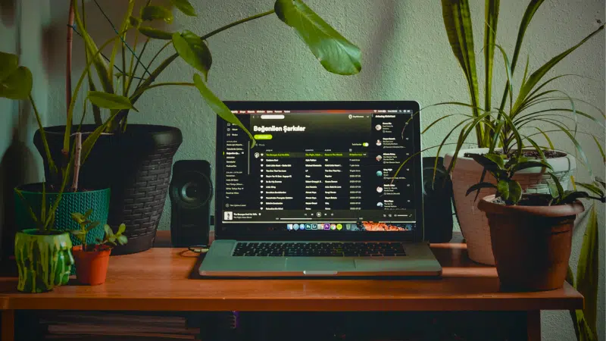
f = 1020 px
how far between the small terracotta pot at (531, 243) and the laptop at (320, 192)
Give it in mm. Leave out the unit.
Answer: 401
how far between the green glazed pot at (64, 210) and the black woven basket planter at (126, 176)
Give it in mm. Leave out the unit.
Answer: 141
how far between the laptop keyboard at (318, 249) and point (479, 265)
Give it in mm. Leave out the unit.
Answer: 266
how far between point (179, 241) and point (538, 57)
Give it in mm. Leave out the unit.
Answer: 748
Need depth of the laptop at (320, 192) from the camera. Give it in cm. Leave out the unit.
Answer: 175.9
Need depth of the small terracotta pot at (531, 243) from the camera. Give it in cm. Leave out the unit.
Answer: 151.3
